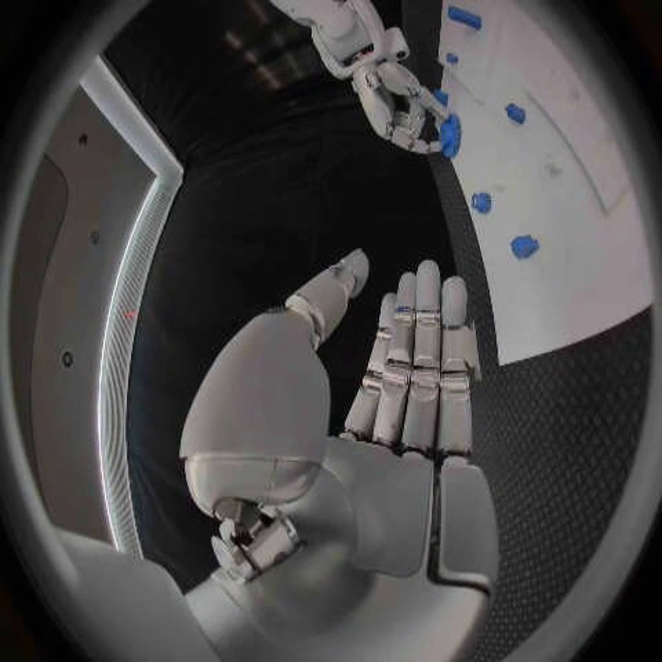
The distance between the camera and the spot at pixel (482, 350) comes out to 8.4 inches.
Straight-line distance, the spot at pixel (203, 195) to the spot at pixel (482, 350): 63.5 inches.
The spot at pixel (189, 200) lies at roughly 41.5 inches from the camera.
